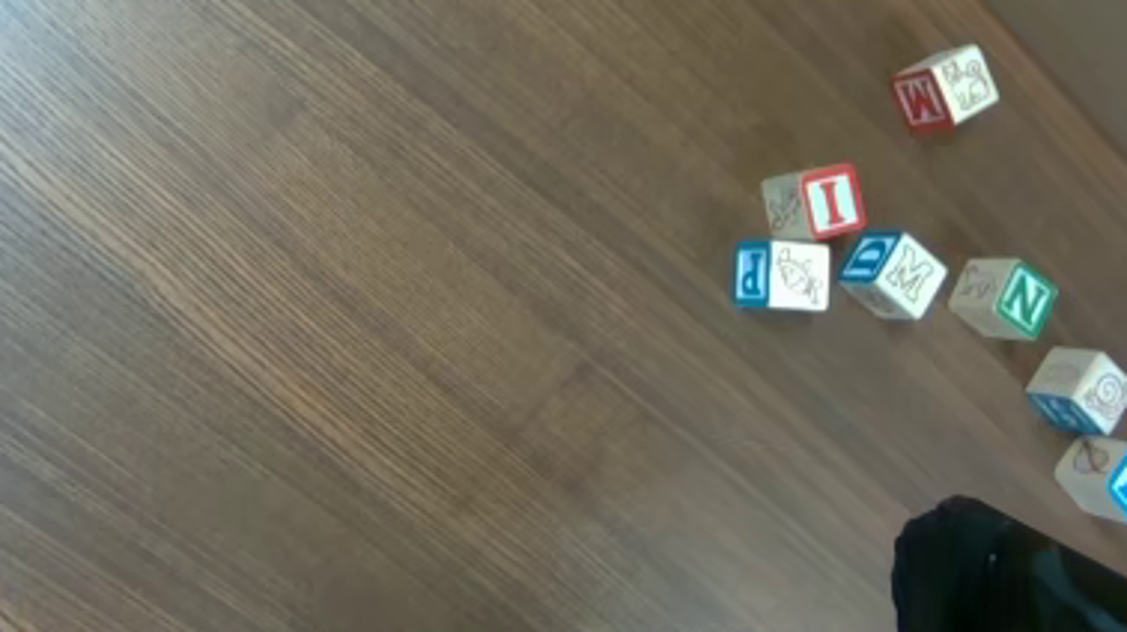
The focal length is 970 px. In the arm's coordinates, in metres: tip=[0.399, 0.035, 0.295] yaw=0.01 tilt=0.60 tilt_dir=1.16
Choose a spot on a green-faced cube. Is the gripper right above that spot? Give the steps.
Green-faced cube: at (1003, 299)
Spot straight below the gripper: (250, 352)
Offset right in the image: about 0.350 m
Offset up in the image: about 0.022 m
Image right, in the arm's axes = (cos(yaw), sin(yaw)) = (cos(0.01), sin(0.01)) = (1.000, 0.010)
Image up, in the arm's axes = (-sin(yaw), cos(yaw)) = (-0.010, 1.000)
Move = offset right * image right + offset up * image up = 0.350 * (1.000, 0.010) + 0.022 * (-0.010, 1.000) = (0.350, 0.025) m
Target = tip + move = (0.399, 0.035) + (0.350, 0.025) = (0.749, 0.060) m
Distance to move = sqrt(0.350^2 + 0.025^2) = 0.351 m
Lined up (within 0.02 m)? 0.351 >= 0.02, so no
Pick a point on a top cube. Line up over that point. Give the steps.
Top cube: at (943, 87)
Spot straight below the gripper: (250, 352)
Offset right in the image: about 0.318 m
Offset up in the image: about 0.123 m
Image right, in the arm's axes = (cos(yaw), sin(yaw)) = (cos(0.01), sin(0.01)) = (1.000, 0.010)
Image up, in the arm's axes = (-sin(yaw), cos(yaw)) = (-0.010, 1.000)
Move = offset right * image right + offset up * image up = 0.318 * (1.000, 0.010) + 0.123 * (-0.010, 1.000) = (0.317, 0.126) m
Target = tip + move = (0.399, 0.035) + (0.317, 0.126) = (0.716, 0.161) m
Distance to move = sqrt(0.317^2 + 0.126^2) = 0.341 m
Lined up before moving (within 0.02 m)? 0.341 >= 0.02, so no
